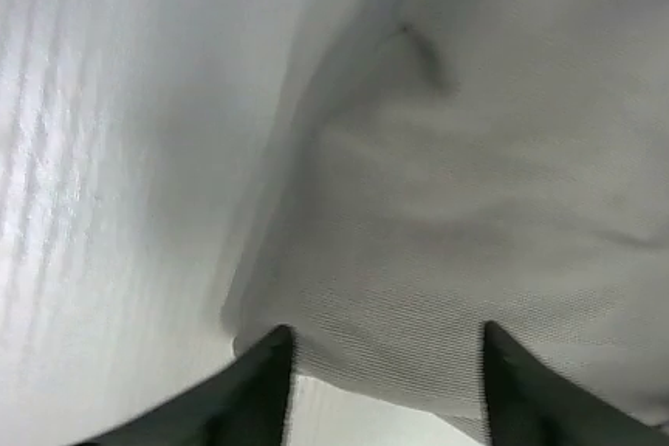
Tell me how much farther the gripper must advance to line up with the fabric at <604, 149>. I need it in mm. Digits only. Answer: 87
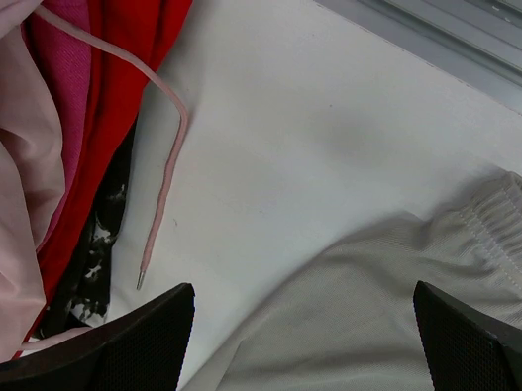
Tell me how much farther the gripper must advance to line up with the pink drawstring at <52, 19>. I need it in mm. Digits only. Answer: 110
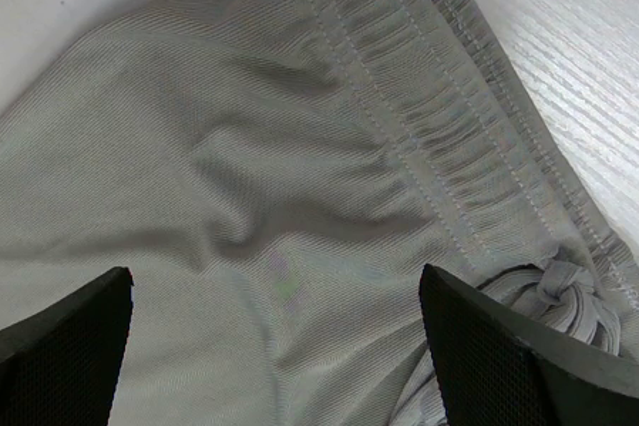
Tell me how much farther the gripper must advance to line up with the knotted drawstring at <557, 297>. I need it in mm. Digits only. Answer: 8
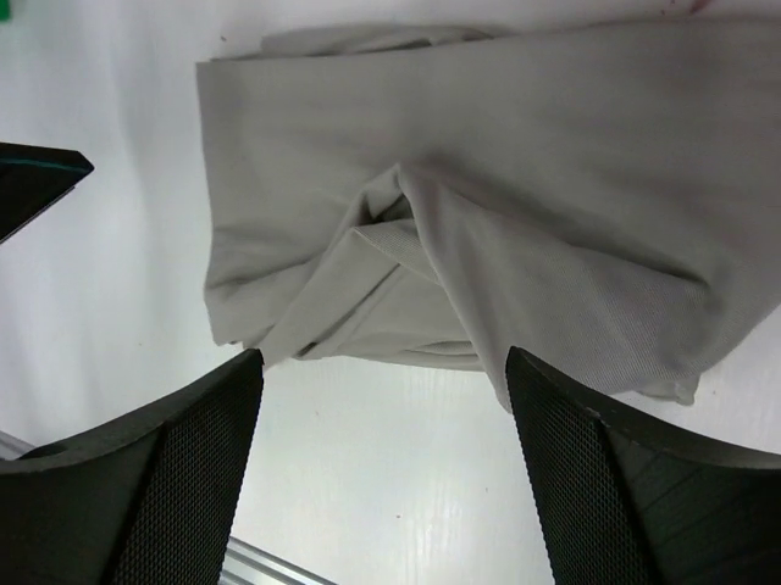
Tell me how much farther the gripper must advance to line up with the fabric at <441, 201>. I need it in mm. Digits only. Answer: 95
